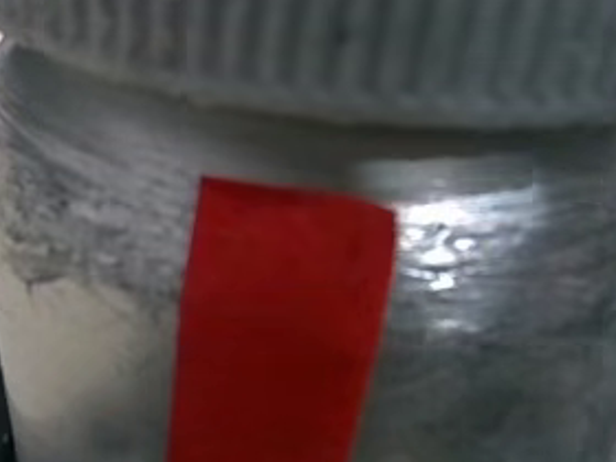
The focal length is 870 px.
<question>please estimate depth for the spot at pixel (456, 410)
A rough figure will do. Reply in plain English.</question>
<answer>The z-distance from the camera to the spot at pixel (456, 410) is 6 cm.</answer>
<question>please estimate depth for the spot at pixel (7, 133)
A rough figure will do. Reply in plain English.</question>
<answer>The z-distance from the camera to the spot at pixel (7, 133) is 6 cm.</answer>
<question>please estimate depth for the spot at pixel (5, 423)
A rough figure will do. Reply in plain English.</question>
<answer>The z-distance from the camera to the spot at pixel (5, 423) is 6 cm.</answer>
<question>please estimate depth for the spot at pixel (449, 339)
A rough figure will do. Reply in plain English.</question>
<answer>The z-distance from the camera to the spot at pixel (449, 339) is 6 cm.</answer>
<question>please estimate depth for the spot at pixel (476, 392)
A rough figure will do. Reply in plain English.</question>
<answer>The z-distance from the camera to the spot at pixel (476, 392) is 6 cm.</answer>
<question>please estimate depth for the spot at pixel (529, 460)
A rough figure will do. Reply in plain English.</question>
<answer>The z-distance from the camera to the spot at pixel (529, 460) is 6 cm.</answer>
